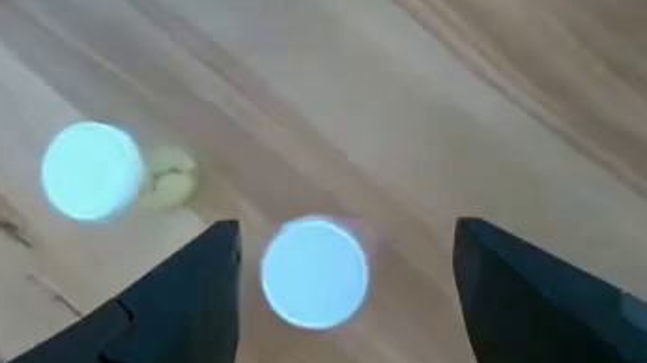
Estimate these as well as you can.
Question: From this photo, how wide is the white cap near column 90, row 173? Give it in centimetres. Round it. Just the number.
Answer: 3

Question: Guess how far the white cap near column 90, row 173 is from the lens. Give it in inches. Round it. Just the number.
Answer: 6

